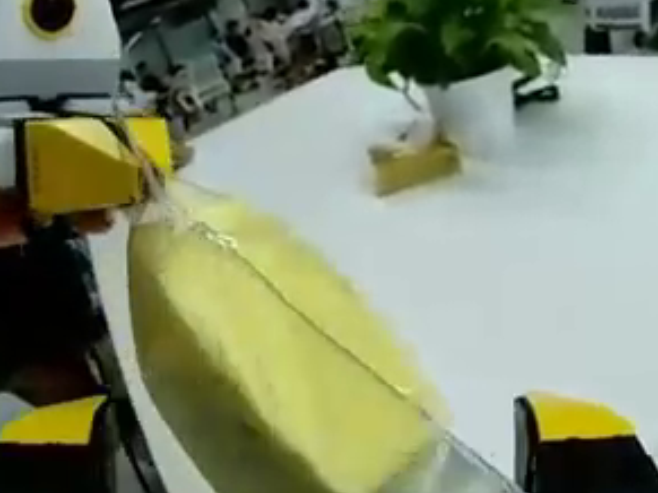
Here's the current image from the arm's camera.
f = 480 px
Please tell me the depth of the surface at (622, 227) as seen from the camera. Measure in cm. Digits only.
45.6
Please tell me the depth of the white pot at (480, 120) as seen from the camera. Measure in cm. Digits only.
69.7
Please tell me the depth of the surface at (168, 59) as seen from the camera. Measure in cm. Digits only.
511.7
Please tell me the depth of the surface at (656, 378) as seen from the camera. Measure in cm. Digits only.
29.4
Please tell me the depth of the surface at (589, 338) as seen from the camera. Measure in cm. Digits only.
36.0
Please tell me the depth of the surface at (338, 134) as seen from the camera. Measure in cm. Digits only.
109.4
